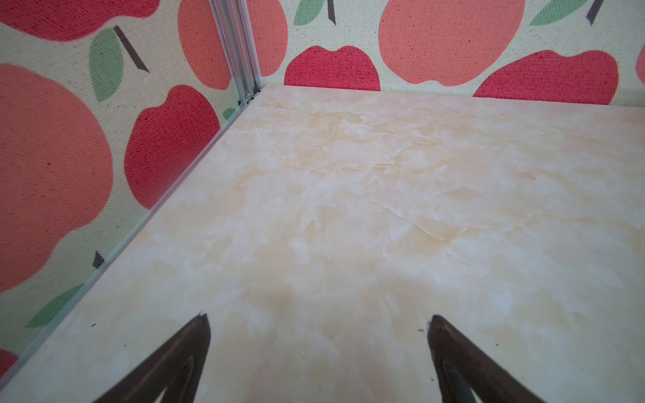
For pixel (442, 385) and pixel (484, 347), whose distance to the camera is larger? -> Pixel (484, 347) sits farther back.
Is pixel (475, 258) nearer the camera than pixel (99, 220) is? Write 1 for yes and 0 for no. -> 1
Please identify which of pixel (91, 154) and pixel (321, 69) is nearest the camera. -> It's pixel (91, 154).
